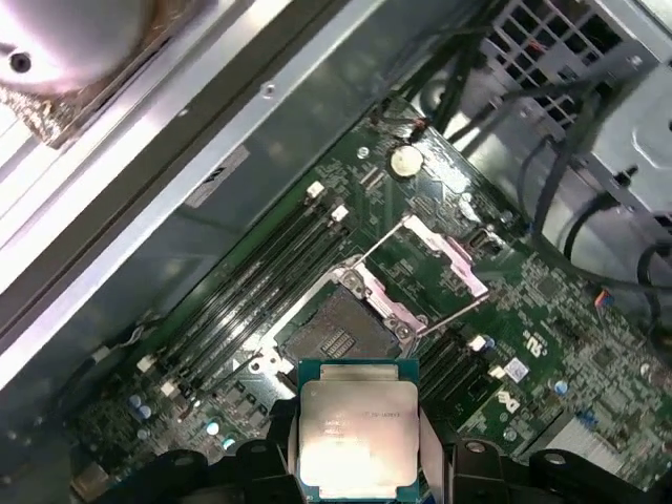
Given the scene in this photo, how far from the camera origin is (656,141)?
18.7 cm

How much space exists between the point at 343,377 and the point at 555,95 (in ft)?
0.73

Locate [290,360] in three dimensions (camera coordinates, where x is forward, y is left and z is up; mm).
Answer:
(265, 29, -66)

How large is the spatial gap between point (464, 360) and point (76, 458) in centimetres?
24.9

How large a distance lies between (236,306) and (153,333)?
0.06m

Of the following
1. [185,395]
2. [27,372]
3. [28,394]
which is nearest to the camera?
[27,372]

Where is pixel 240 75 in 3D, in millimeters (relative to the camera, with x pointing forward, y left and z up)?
(118, 27, 52)

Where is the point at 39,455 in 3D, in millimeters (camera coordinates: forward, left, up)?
(206, 149, -99)

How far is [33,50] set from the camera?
0.27 metres

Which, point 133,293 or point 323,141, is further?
point 323,141

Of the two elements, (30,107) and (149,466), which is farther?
(30,107)

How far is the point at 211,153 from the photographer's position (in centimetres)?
11.9

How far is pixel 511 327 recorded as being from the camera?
0.885 feet

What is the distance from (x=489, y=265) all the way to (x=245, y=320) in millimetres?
163

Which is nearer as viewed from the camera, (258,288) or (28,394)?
(28,394)

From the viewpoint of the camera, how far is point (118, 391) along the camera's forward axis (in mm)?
268

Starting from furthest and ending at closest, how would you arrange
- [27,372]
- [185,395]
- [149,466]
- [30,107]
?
[30,107] → [185,395] → [27,372] → [149,466]

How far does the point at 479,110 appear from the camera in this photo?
287 millimetres

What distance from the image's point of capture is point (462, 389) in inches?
10.34

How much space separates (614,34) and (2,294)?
10.59 inches

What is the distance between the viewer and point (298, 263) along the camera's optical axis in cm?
26.7

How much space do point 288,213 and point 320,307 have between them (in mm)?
63

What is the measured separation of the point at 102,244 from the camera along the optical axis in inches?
4.65
